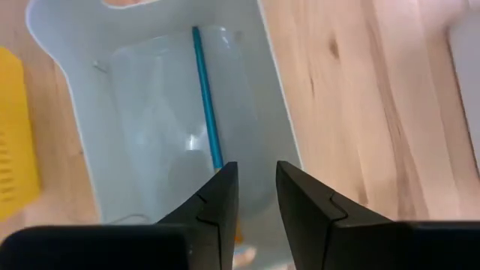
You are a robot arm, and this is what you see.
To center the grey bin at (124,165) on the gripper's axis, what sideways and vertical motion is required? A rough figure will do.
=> left: 0.11 m, down: 0.04 m
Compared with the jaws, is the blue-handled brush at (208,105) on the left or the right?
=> left
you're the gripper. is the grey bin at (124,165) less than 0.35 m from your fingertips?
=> yes
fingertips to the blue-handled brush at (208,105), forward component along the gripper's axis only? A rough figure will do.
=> about 0.12 m
